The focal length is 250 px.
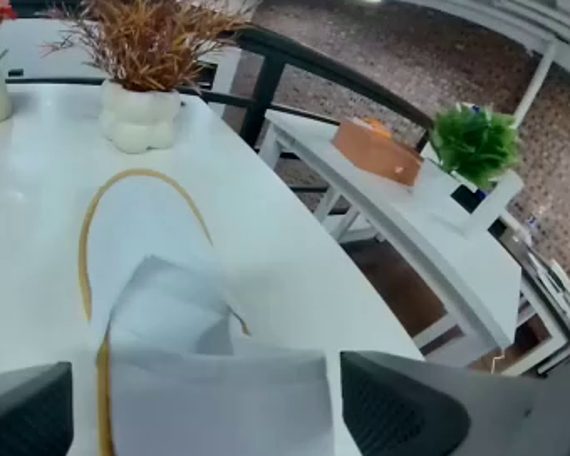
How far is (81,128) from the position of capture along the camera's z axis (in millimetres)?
310

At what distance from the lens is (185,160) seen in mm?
347

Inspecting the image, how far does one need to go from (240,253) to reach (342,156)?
571 millimetres

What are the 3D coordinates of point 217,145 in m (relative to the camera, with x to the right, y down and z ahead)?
(-0.117, -0.153, 0.436)

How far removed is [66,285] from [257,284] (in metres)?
0.16

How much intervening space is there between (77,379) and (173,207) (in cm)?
19.2

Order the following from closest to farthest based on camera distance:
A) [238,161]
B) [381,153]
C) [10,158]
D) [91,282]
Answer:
[91,282], [10,158], [238,161], [381,153]

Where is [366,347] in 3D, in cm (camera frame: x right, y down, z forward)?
(7.8, 10.7, 22.4)

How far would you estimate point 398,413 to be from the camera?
0.184 ft

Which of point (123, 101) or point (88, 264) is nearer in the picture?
point (88, 264)

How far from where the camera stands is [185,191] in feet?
0.94

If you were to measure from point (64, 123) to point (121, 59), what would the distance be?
20.2 cm

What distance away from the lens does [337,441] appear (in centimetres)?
15.5

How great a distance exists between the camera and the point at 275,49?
748 millimetres

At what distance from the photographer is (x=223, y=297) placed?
19.6 cm

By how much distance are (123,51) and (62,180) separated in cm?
17.1

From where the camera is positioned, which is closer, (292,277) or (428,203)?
(292,277)

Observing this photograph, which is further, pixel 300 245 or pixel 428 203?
pixel 428 203

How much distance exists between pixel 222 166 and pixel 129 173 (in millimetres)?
145

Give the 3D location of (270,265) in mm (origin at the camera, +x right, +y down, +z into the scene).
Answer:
(-13, 38, 253)

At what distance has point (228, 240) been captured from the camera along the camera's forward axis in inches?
10.04

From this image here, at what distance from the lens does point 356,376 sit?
0.08m

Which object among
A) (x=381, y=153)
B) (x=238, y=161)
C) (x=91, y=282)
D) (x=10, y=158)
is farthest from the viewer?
(x=381, y=153)
